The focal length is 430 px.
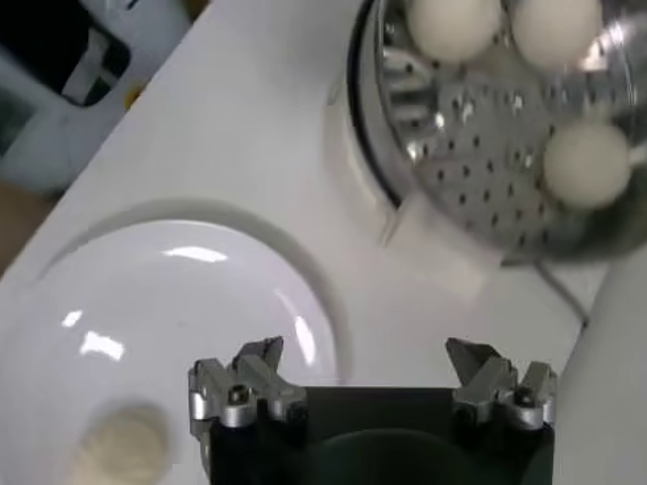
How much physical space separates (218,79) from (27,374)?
343mm

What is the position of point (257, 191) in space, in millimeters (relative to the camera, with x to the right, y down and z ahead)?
(-71, -55, 475)

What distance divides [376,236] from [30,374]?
365mm

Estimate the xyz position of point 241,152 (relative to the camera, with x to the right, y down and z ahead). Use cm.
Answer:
(-8.8, -9.8, 47.4)

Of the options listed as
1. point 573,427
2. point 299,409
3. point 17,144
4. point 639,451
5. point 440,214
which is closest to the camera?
point 299,409

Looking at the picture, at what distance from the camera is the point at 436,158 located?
0.36 m

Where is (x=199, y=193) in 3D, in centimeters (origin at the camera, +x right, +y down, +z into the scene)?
(-13.0, -5.2, 46.2)

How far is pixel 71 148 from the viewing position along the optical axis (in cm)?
90.9

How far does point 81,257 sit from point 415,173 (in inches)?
12.56

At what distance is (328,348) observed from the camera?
1.494 ft

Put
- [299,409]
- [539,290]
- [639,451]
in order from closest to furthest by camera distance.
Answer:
[299,409], [639,451], [539,290]

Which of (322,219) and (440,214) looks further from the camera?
(322,219)

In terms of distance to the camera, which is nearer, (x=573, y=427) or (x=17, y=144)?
(x=573, y=427)

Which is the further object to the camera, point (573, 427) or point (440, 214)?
point (573, 427)

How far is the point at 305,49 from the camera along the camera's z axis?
0.50 metres

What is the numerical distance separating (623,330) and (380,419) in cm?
48.8

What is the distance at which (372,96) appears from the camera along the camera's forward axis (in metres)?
0.31

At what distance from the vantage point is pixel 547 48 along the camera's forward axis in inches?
13.91

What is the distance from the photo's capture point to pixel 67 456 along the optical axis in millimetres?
411

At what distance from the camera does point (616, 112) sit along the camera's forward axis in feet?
1.27

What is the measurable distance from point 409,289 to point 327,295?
0.10 metres

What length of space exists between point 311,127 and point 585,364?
44.1 cm

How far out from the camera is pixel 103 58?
90.6cm
